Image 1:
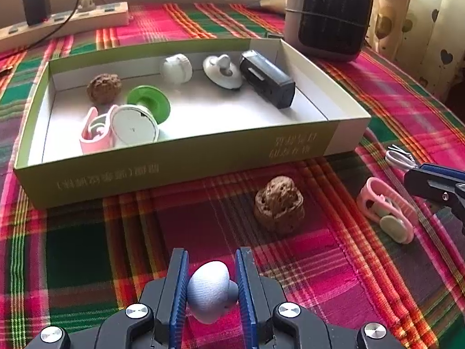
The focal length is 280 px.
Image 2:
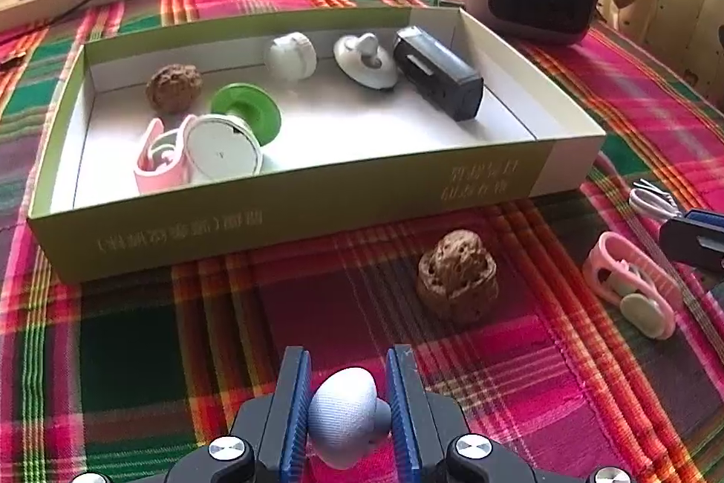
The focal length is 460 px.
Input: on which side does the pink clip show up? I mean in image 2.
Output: right
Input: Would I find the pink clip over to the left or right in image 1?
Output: right
